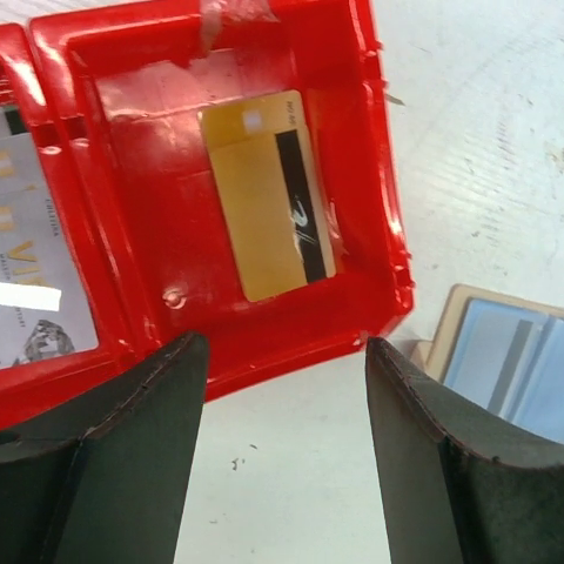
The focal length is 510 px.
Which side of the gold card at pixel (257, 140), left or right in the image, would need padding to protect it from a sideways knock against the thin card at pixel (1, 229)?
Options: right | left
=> left
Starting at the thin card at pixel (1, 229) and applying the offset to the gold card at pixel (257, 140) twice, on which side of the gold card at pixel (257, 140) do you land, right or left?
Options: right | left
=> right
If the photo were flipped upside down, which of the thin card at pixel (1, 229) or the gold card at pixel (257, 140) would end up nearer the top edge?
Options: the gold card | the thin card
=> the thin card
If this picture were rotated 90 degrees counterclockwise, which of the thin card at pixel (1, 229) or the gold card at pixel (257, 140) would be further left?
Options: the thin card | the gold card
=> the gold card
